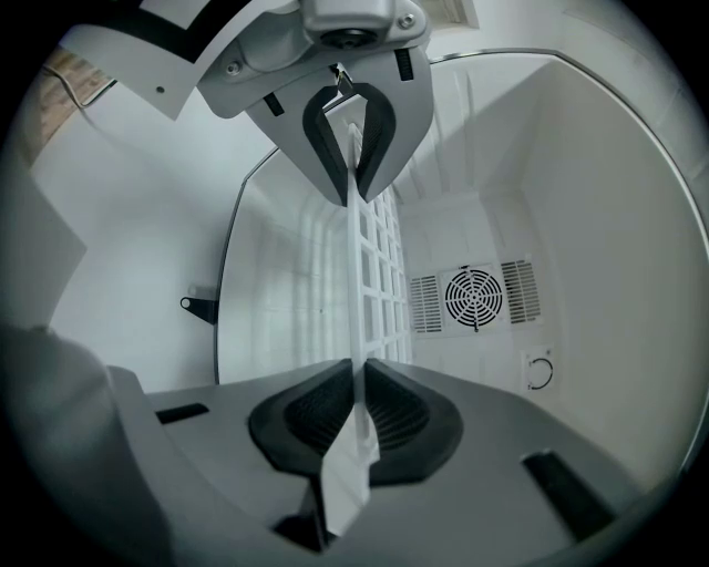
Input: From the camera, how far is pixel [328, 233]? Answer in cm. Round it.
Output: Depth: 33 cm.
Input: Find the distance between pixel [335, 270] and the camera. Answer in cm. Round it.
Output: Its depth is about 33 cm.
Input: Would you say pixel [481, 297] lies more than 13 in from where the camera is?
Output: No.
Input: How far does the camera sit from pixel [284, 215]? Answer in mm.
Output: I'd say 259 mm.
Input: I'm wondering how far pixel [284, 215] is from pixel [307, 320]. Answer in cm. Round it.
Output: Best guess: 18 cm.
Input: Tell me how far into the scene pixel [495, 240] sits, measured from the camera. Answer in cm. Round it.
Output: It's roughly 21 cm from the lens.
